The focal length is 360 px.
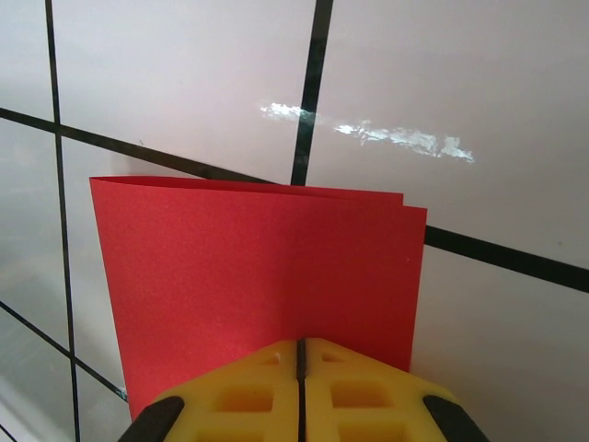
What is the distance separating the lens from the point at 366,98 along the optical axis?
0.07 m

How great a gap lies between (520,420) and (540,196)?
0.04 meters

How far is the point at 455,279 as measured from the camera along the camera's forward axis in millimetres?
72

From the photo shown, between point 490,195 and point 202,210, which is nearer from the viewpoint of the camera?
point 490,195

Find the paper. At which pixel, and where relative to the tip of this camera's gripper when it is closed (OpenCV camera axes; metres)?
[259,277], offset (-0.011, -0.021, 0.000)

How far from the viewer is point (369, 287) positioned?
0.08 meters

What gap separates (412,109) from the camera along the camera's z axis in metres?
0.07

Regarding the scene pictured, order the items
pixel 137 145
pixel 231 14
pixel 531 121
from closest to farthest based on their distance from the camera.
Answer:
pixel 531 121
pixel 231 14
pixel 137 145

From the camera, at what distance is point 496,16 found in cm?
5.9

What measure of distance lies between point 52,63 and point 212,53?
0.233 feet

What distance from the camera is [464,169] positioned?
0.219 feet

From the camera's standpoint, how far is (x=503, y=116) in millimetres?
62

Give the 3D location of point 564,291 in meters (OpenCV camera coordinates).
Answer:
(0.047, 0.012, 0.063)

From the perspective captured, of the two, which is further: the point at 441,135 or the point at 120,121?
the point at 120,121

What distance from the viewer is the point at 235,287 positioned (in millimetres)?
98

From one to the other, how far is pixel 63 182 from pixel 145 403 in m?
0.09

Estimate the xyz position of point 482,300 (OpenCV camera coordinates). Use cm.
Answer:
(3.7, 1.5, 7.0)
